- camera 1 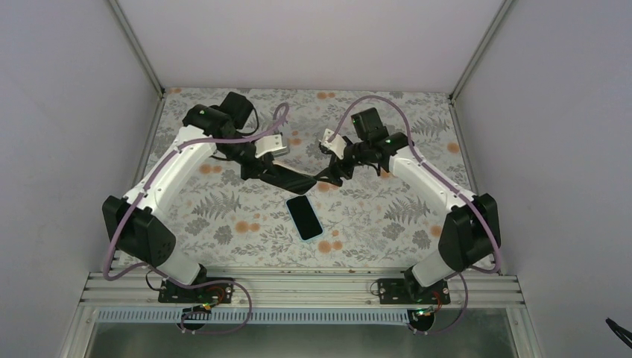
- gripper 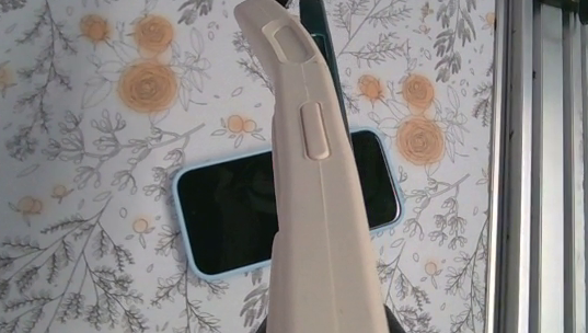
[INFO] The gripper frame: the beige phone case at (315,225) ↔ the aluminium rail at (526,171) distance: 34.6 cm
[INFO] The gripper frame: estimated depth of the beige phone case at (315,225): 7.4 cm
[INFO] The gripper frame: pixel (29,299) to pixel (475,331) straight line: 29.5 cm
